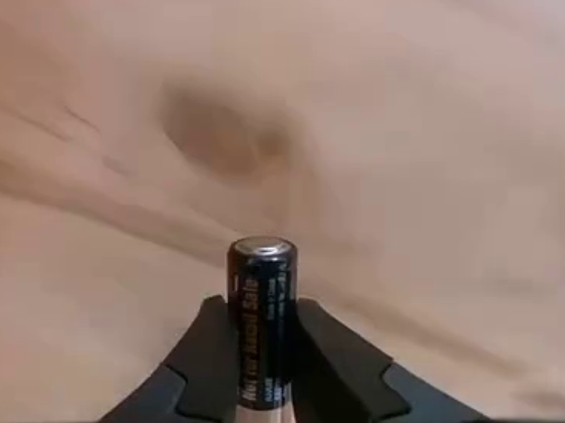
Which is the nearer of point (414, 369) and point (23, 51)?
point (23, 51)

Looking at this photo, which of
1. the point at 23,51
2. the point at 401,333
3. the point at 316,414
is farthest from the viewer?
the point at 401,333

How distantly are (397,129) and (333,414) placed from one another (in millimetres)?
81

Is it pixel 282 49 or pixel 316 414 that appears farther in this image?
pixel 282 49

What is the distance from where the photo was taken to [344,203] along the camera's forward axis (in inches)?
5.33

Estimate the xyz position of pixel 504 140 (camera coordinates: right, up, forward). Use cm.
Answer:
(5.6, 1.8, 13.7)

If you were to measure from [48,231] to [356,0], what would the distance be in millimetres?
99

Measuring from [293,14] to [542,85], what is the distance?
2.56 inches

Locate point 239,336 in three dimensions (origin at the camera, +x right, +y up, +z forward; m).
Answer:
(-0.008, -0.023, 0.091)

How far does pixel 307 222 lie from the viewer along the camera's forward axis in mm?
135

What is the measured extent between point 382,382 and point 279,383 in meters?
0.031

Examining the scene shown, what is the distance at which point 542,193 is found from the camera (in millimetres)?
140

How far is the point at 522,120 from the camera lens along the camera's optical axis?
136 mm

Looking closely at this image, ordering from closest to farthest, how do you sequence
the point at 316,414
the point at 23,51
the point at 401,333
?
the point at 316,414 → the point at 23,51 → the point at 401,333

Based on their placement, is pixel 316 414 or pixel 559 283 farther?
pixel 559 283

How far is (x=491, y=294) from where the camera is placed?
0.471ft

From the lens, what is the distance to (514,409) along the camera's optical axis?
0.150 m

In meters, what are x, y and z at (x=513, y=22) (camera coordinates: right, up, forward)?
(0.056, 0.046, 0.132)

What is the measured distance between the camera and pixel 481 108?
0.442ft

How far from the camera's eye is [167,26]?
0.405ft

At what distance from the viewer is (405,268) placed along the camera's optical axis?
140 millimetres

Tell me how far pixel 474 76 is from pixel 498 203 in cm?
3.4
